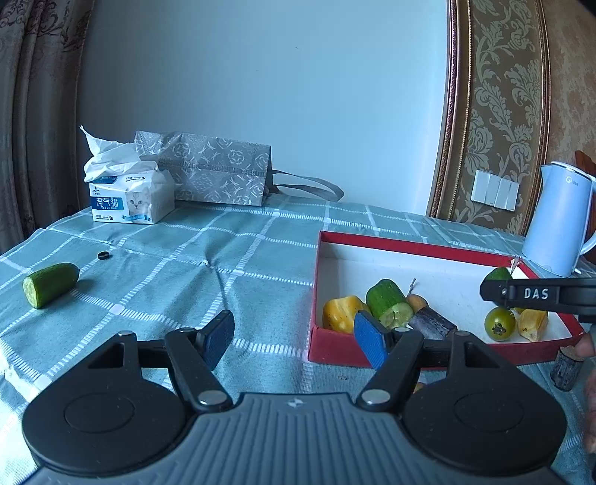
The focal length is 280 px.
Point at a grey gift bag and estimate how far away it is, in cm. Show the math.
Pixel: (209, 169)
Edge pixels: (236, 204), (241, 141)
Size in the image = √((241 − 236)² + (204 − 141)²) = 63 px
Physical size ≈ 11.7 cm
Depth = focal length × physical size / size in the image = 280 × 11.7 / 63 = 52.0 cm
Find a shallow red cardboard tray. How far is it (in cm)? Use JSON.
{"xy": [332, 347], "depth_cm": 18.4}
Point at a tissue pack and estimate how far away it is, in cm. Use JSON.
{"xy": [141, 197], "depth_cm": 38.0}
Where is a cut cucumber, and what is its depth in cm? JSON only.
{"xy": [60, 275], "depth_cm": 20.9}
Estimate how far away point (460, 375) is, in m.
0.063
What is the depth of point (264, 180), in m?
0.517
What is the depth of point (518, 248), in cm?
50.8
